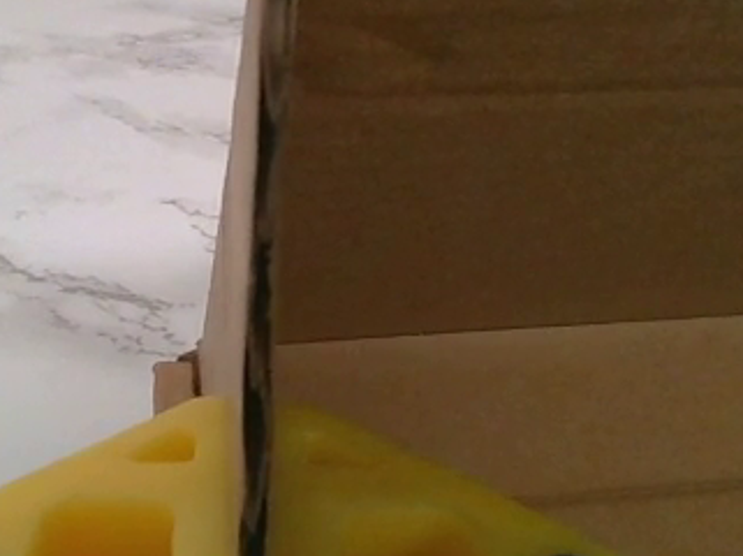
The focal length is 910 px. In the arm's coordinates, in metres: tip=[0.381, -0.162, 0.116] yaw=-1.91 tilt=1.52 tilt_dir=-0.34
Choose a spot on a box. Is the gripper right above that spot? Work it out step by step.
Box: pixel (605, 207)
Spot straight below the gripper: below the image
Offset right in the image ≈ 0.051 m
Offset up in the image ≈ 0.045 m
Image right, in the arm's axes = (cos(yaw), sin(yaw)) = (cos(-1.91), sin(-1.91)) = (-0.333, -0.943)
Image up, in the arm's axes = (-sin(yaw), cos(yaw)) = (0.943, -0.333)
Move = offset right × image right + offset up × image up = 0.051 × (-0.333, -0.943) + 0.045 × (0.943, -0.333) = (0.025, -0.063) m
New position = tip + move = (0.381, -0.162) + (0.025, -0.063) = (0.406, -0.225) m
Distance to move = √(0.025² + (-0.063)²) = 0.068 m
Lined up (within 0.02 m)? 0.068 ≥ 0.02, so no
